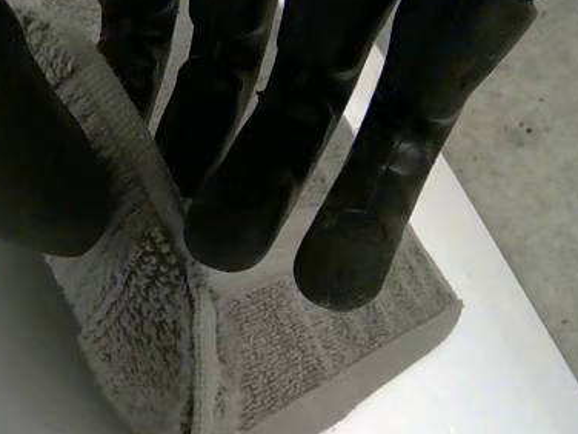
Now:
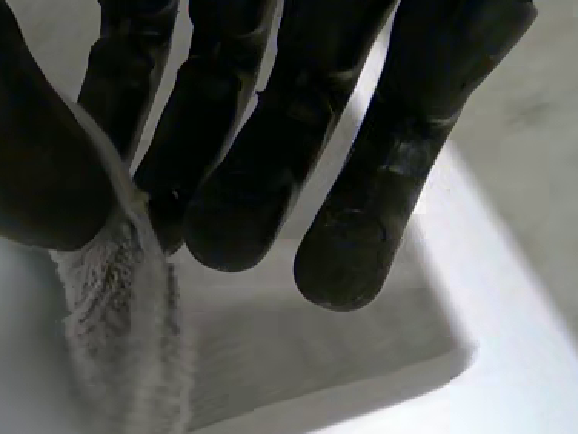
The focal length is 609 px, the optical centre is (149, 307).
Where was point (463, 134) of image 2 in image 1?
[459, 152]
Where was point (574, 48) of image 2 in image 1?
[562, 79]
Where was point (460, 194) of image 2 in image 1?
[458, 206]
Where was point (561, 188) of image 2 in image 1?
[548, 204]
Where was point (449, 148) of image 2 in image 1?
[446, 164]
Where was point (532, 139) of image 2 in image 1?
[522, 159]
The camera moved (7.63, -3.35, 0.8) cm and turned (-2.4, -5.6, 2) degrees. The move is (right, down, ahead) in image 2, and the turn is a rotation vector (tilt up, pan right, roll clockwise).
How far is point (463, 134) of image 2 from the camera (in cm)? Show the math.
In image 1: (459, 152)
Lens distortion: small
Without the rotation = (459, 152) rotated by (2.4, 5.6, -2) degrees = (536, 102)
Shift in x = 536 - 463 = 73 px
Pixels from centre = 536 - 149 = 387 px
Depth = (focal length * move right - pixels from centre * move ahead) / shift = (609 * 7.63 - 387 * 0.8) / 73 = (4646.67 - 309.6) / 73 = 4337.07 / 73 = 59.4 cm
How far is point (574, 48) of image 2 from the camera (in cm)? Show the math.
In image 1: (562, 79)
Lens distortion: too large to triangulate
Estimated depth ~ 51.3 cm
